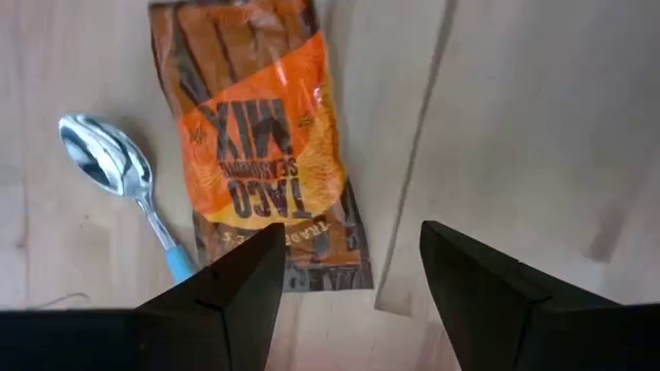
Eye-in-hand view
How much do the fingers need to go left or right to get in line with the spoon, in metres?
0.102m left
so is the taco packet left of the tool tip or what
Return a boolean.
true
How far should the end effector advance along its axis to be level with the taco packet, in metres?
0.028m
